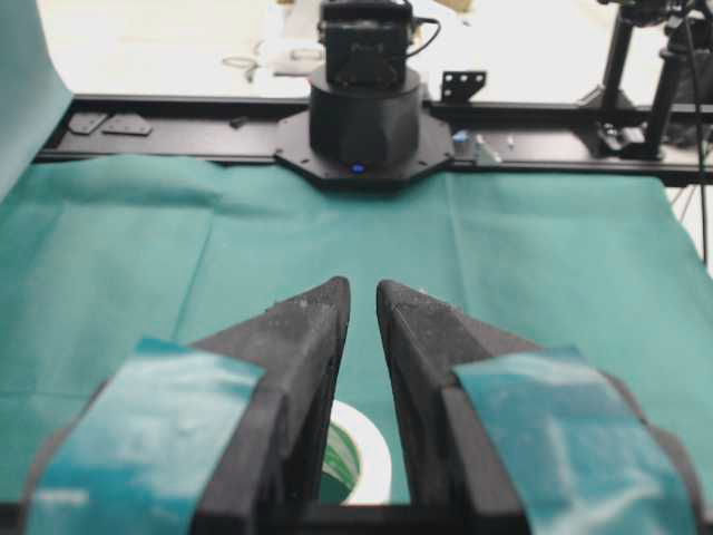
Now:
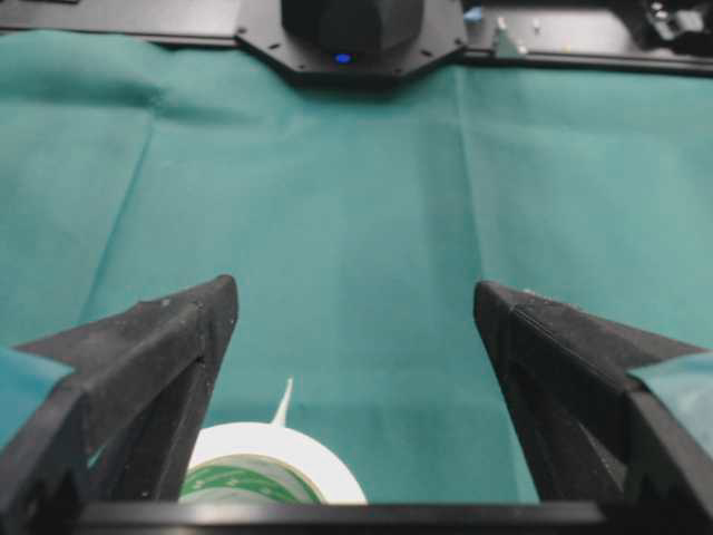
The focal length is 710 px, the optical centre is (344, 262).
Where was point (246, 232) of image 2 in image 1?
[287, 291]
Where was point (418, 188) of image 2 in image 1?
[418, 259]
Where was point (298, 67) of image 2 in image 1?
[323, 175]
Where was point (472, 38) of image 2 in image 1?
[459, 152]
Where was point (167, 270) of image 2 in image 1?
[229, 318]
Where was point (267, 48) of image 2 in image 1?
[299, 162]
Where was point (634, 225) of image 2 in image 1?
[586, 282]
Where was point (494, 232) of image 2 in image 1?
[476, 288]
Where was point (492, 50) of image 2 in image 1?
[474, 160]
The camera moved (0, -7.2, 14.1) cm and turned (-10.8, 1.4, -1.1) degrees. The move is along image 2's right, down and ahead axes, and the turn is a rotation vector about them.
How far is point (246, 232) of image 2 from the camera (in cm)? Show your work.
In image 1: (287, 291)
Lens distortion: small
Without the rotation = (287, 291) rotated by (10.8, -1.4, 1.1) degrees = (270, 155)
Parallax in y = 155 - 232 = -77 px
Pixels from centre = 155 - 262 = -107 px
Depth = (focal length · move down - pixels from centre · move ahead) / parallax = (710 · (-7.2) - (-107) · 14.1) / (-77) = (-5112 - (-1508.7)) / (-77) = -3603.3 / (-77) = 46.8 cm
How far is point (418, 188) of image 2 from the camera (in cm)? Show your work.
In image 1: (418, 259)
Lens distortion: small
Without the rotation = (418, 259) rotated by (10.8, -1.4, 1.1) degrees = (403, 125)
Parallax in y = 125 - 188 = -63 px
Pixels from centre = 125 - 262 = -137 px
Depth = (focal length · move down - pixels from centre · move ahead) / parallax = (710 · (-7.2) - (-137) · 14.1) / (-63) = (-5112 - (-1931.7)) / (-63) = -3180.3 / (-63) = 50.5 cm
